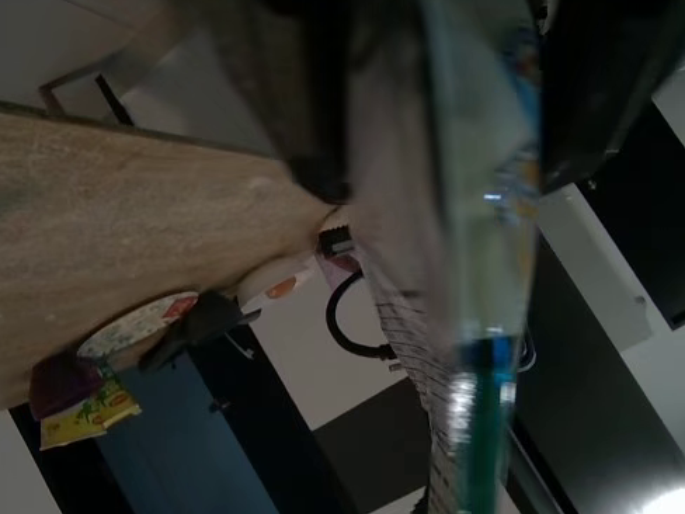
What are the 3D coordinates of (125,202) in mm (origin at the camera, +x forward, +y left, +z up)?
(445, 168, 42)

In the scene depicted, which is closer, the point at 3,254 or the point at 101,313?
the point at 3,254

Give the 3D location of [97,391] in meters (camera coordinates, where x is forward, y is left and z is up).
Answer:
(0.723, 0.308, -0.170)

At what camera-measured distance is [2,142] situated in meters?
0.305

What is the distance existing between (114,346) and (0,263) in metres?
0.394

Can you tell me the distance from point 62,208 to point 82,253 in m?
0.092

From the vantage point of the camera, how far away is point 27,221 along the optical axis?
38.9cm

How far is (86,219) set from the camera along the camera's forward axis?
0.434 meters

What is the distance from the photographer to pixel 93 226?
44.9 cm

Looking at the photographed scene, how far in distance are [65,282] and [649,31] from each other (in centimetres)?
54.2

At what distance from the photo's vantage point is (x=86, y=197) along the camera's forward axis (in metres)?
0.404

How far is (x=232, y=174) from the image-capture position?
20.18 inches

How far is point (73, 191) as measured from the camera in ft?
1.271

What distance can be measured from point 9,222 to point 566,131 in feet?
1.277

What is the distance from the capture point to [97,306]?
0.638 m

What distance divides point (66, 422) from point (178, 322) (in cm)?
20.3

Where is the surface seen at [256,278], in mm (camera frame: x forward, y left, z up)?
(863, 130, -33)

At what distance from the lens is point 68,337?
0.678 metres

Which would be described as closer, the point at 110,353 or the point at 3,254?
the point at 3,254

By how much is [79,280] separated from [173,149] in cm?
19.5
